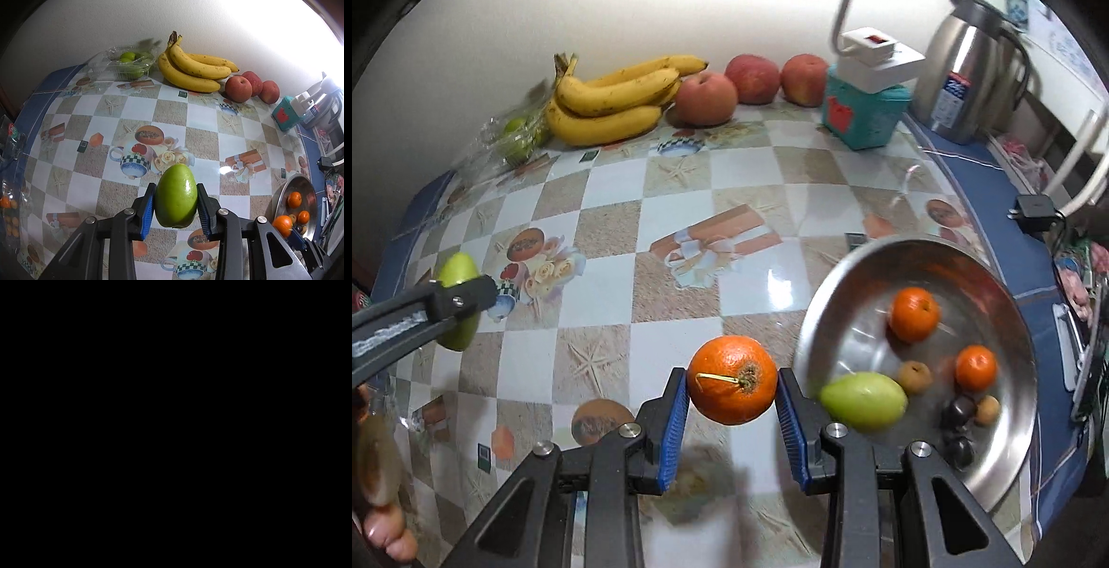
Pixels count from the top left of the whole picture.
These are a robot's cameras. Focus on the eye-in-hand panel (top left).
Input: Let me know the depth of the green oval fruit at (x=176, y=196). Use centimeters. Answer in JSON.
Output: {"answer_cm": 8.9}
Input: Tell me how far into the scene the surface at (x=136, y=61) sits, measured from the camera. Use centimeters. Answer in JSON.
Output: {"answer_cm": 26.6}
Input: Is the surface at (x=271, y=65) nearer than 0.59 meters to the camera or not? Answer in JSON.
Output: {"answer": true}
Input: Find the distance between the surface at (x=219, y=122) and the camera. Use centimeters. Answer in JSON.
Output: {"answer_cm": 26.8}
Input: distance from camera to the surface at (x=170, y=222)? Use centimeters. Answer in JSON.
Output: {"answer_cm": 8.7}
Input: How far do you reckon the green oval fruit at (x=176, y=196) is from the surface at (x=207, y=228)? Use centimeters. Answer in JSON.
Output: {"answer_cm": 3.2}
